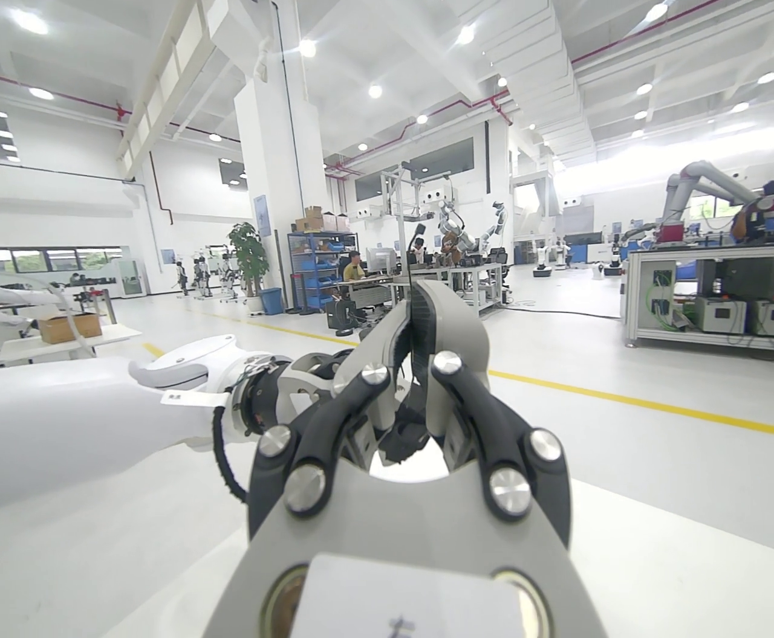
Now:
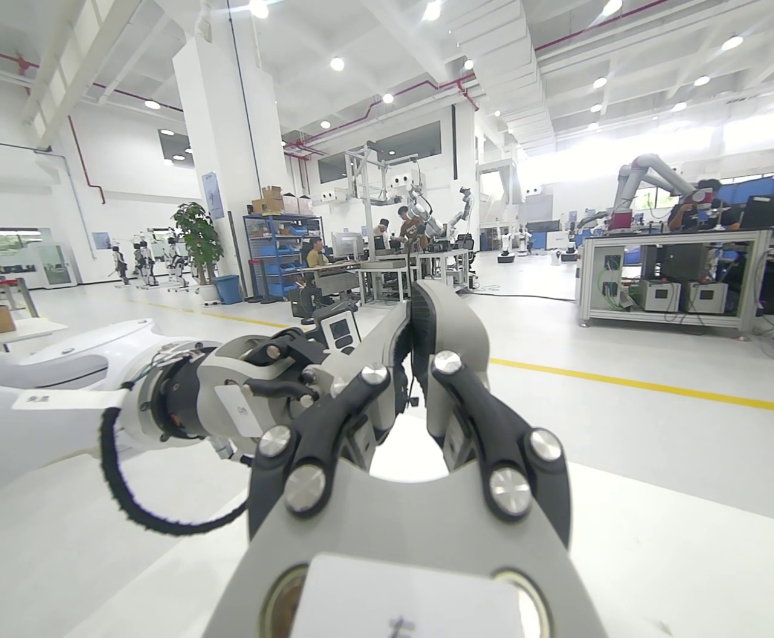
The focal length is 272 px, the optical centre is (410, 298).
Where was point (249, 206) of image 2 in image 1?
[293, 225]
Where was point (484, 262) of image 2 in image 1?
[518, 276]
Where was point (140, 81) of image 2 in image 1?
[206, 118]
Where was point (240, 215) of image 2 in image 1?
[285, 233]
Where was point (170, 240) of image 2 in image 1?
[224, 256]
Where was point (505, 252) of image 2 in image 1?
[541, 266]
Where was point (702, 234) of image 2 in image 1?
[770, 247]
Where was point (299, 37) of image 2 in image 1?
[341, 71]
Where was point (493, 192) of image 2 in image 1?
[528, 205]
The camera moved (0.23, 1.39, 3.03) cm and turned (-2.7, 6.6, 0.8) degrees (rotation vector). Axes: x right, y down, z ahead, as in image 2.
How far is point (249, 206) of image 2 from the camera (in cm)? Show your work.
In image 1: (293, 225)
Lens distortion: small
With the camera's turn undone = (293, 225) rotated by (2.7, -6.6, -0.8) degrees = (250, 208)
Parallax in y = 208 - 206 = 2 px, too small to triangulate
Depth by eye ≈ 438.0 cm
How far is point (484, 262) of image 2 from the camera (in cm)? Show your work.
In image 1: (518, 276)
Lens distortion: small
With the camera's turn undone = (518, 276) rotated by (2.7, -6.6, -0.8) degrees = (483, 263)
Parallax in x = 483 - 484 = -1 px, too small to triangulate
Depth by eye ≈ 668.5 cm
